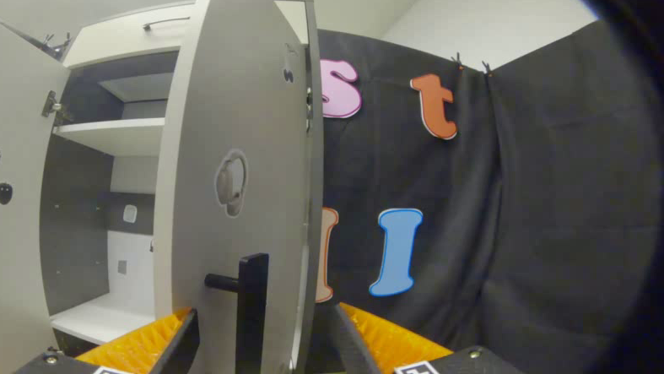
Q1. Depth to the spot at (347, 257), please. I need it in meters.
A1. 0.726 m

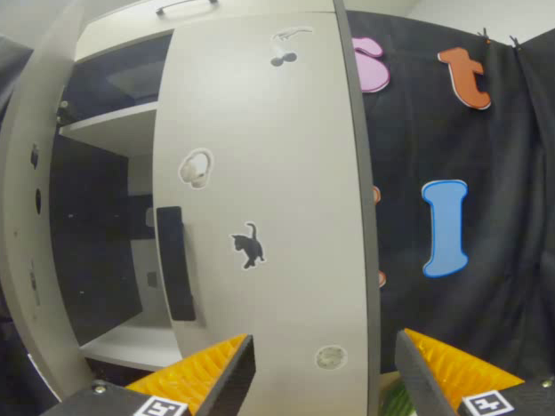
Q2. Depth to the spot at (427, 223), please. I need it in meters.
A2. 0.672 m

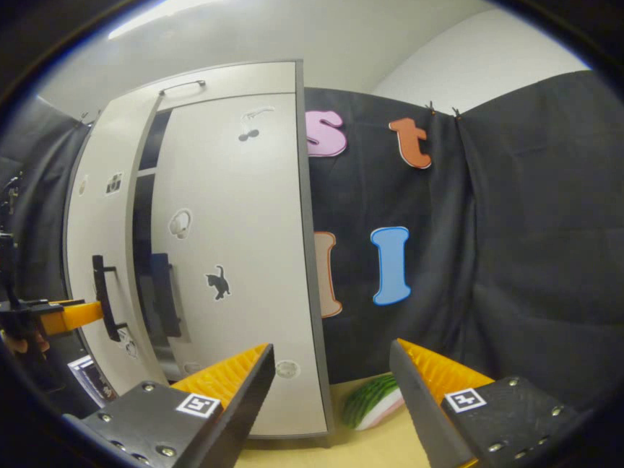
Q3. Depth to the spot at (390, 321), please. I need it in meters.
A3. 0.744 m

